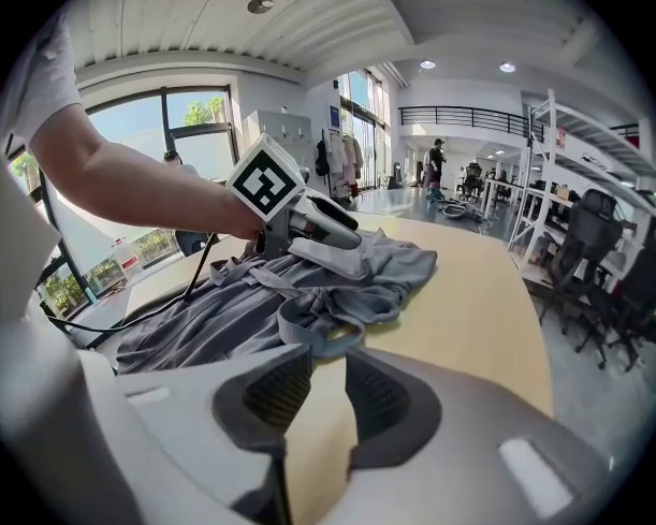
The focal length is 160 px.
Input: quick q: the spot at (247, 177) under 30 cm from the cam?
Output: yes
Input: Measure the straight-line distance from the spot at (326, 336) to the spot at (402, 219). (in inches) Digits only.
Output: 25.7
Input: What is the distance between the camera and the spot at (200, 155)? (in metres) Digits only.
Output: 1.627
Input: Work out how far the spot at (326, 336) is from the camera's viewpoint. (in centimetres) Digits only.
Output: 20.8
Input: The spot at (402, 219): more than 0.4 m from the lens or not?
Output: yes
